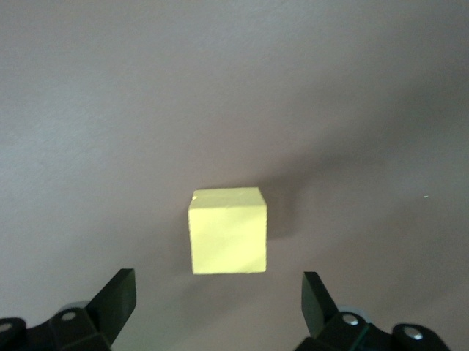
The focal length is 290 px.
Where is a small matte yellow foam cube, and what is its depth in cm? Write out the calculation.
Position in the image: (227, 217)
Edge pixels: (189, 231), (266, 229)
Size in pixels = √((266 - 189)² + (231 - 229)²) = 77 px
Real size ≈ 6.1 cm
Depth = focal length · real size / size in pixels = 290 · 6.1 / 77 = 23.0 cm
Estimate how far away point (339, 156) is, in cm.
27.7
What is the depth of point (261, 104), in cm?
26.1
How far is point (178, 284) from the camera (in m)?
0.301
